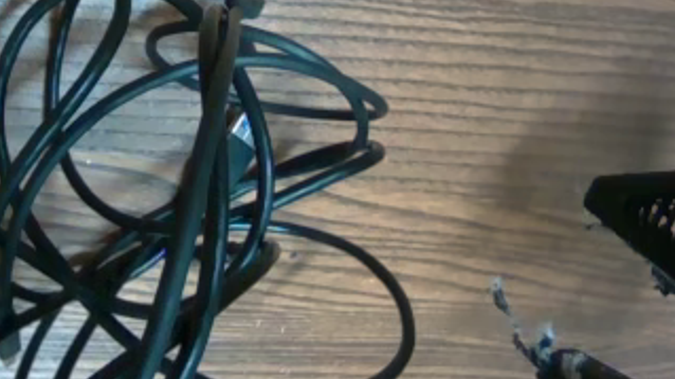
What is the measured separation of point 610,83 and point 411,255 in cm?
14.9

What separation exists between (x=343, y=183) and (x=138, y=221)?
0.10 meters

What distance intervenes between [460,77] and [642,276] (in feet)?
0.61

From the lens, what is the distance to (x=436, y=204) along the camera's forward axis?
1.123 feet

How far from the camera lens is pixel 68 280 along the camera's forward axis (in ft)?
0.80

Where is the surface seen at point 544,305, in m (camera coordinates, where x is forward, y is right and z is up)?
(0.397, 0.108, -0.061)

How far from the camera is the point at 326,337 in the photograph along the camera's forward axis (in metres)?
0.32

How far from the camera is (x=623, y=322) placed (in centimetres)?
43.7

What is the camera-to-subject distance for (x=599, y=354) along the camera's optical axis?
43.1 centimetres

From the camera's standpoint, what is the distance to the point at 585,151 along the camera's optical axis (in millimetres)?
391

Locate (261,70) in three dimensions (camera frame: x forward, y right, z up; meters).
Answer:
(0.277, -0.031, 0.048)

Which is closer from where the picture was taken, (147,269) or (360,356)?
(147,269)

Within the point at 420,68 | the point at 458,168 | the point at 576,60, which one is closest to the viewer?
the point at 420,68

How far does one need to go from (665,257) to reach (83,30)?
0.24m

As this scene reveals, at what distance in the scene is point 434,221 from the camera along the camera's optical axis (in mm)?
344

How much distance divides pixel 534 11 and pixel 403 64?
0.08m

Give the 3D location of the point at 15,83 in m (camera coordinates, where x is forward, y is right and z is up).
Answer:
(0.226, -0.113, 0.037)

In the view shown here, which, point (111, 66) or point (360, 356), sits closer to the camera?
point (111, 66)

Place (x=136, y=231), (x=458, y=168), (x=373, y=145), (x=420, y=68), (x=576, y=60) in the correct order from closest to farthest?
1. (x=136, y=231)
2. (x=373, y=145)
3. (x=420, y=68)
4. (x=458, y=168)
5. (x=576, y=60)

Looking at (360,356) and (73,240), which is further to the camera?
(360,356)

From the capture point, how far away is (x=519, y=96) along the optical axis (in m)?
0.36

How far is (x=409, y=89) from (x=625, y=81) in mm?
143

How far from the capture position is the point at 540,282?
392 mm
